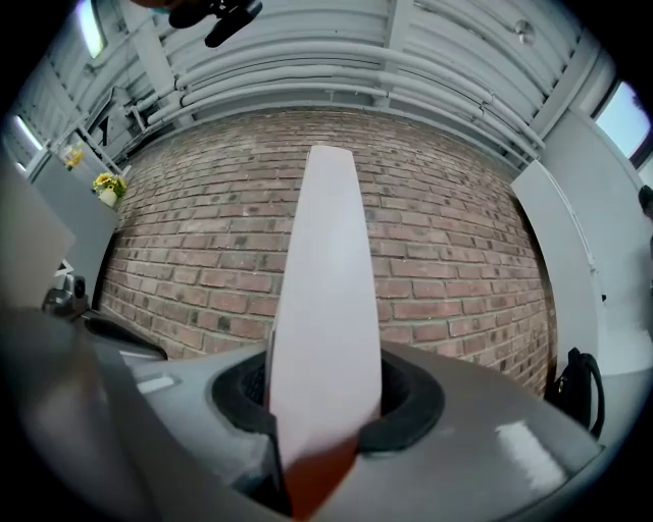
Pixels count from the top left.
Q: In the actual world, the spot at column 190, row 326 is how far from the spot at column 215, row 142, in mm? Leave out the unit.
A: 981
Q: Based on this photo, what's the distance between the spot at column 203, row 302 and the spot at column 284, row 246, in mm? Leave out the unit.
A: 283
Q: How far do you reckon the spot at column 417, row 256 is from the spot at column 383, row 170, in mm? Leave out the unit.
A: 384
